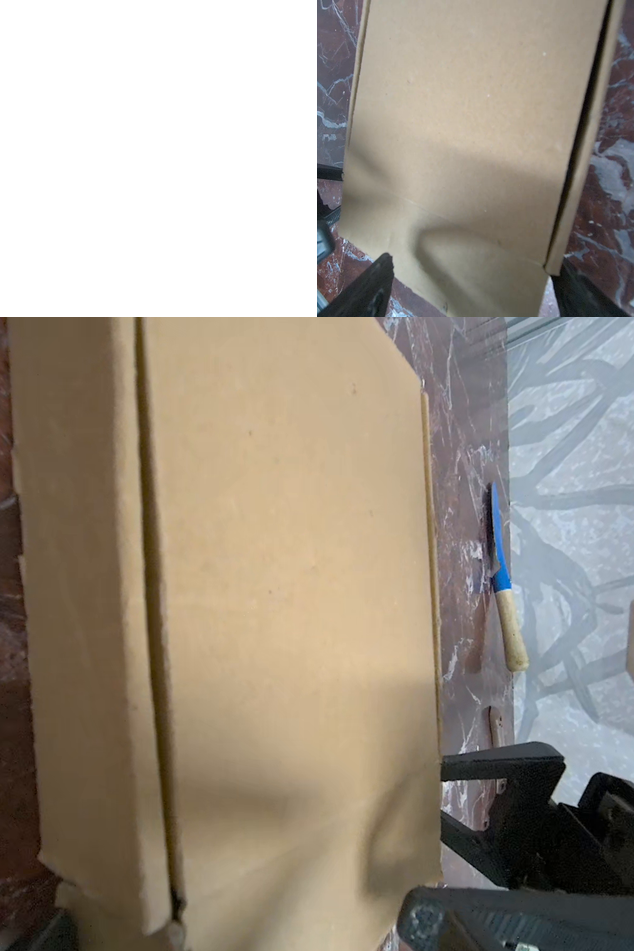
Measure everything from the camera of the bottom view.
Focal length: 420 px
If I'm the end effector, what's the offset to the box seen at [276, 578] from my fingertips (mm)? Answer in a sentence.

You'd move 6mm right, 65mm up and 41mm forward.

